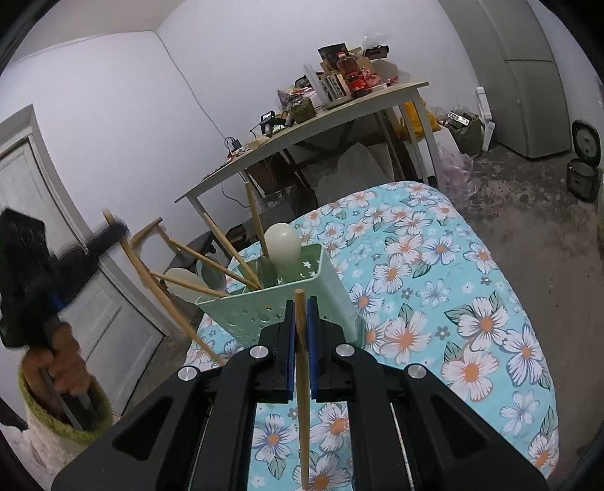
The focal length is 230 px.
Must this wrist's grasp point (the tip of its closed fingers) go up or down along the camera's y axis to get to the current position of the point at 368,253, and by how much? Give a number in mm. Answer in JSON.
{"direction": "up", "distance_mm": 31}

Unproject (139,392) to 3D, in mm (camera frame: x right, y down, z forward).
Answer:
(-1098, 976, 1081)

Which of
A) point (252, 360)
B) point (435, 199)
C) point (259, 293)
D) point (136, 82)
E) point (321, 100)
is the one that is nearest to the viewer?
point (252, 360)

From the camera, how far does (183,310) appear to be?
1.32m

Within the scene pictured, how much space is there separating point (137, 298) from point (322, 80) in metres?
1.76

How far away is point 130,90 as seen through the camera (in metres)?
1.22

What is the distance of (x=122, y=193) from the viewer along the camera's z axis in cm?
119.1

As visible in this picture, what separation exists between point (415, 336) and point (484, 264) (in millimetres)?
151

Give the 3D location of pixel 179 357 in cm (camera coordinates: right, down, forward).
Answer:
(-77.1, 68.6, 123.5)

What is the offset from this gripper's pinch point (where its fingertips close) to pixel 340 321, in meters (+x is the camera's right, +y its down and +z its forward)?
(0.045, 0.044, 0.119)

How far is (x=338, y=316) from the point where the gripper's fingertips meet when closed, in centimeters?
12.7

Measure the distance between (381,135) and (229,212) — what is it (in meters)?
1.47

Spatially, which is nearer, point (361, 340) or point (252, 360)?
point (252, 360)

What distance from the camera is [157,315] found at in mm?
1374

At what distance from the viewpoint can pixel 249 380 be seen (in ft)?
0.20

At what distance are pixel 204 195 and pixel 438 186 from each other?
5.763ft

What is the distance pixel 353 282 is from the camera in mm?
370

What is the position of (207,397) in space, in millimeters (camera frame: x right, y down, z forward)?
(-31, 50, 62)

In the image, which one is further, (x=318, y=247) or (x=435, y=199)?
(x=435, y=199)

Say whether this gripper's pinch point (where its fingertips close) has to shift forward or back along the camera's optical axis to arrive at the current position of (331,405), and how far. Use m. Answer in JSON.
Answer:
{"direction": "forward", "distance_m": 0.098}

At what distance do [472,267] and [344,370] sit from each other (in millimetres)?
298

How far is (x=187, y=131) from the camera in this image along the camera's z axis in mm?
1791

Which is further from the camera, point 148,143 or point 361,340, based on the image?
point 148,143

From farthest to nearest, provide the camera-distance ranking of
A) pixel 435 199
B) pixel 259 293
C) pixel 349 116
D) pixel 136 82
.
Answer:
1. pixel 136 82
2. pixel 349 116
3. pixel 435 199
4. pixel 259 293

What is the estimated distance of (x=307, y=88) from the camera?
142.2 cm

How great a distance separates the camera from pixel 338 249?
460 mm

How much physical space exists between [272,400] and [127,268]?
1.54 meters
